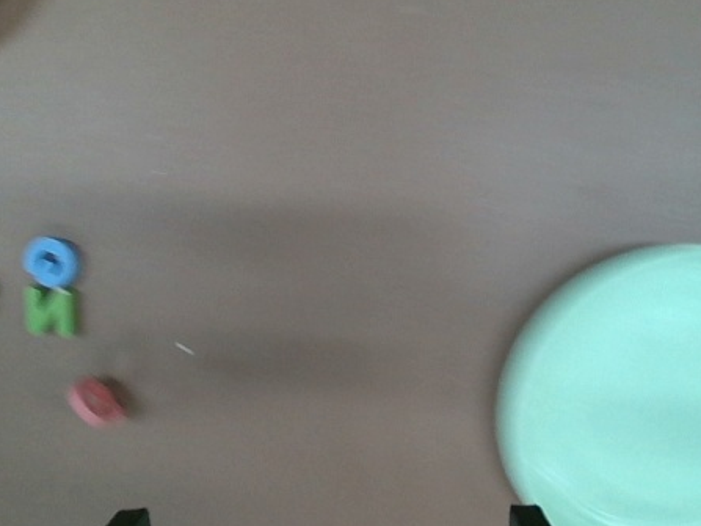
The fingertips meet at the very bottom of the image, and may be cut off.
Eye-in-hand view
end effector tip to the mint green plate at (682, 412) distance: 10.9 inches
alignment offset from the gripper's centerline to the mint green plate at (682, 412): 7.8 inches right, 1.2 inches down
